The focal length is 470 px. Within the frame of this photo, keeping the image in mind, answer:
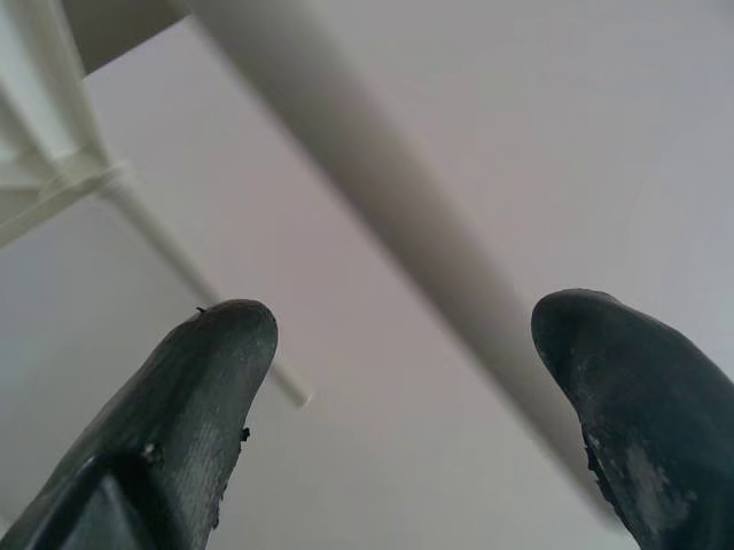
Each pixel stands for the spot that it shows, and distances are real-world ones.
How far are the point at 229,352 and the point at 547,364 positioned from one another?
0.07m

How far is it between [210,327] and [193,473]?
0.02 meters

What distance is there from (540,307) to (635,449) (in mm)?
37

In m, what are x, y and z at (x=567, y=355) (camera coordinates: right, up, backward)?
(0.038, -0.017, -0.089)

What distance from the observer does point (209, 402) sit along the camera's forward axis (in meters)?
0.07

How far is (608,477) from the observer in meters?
0.07

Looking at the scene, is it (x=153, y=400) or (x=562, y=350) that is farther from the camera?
(x=562, y=350)

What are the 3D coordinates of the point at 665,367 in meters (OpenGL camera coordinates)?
(0.043, -0.014, -0.067)

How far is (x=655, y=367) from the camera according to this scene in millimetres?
68

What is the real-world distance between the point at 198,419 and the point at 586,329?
6.7cm

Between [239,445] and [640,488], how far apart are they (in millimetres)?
64

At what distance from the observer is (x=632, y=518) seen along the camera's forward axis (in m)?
0.07

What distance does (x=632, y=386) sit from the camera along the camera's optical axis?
0.07 m

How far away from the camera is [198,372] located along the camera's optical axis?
0.07m

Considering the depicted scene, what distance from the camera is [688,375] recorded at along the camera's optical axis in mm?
65

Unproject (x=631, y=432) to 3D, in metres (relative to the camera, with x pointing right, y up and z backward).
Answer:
(0.038, -0.024, -0.068)

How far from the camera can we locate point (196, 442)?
0.06 meters

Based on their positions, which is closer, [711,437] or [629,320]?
[711,437]

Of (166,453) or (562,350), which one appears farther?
(562,350)

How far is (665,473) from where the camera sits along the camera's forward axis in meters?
0.06
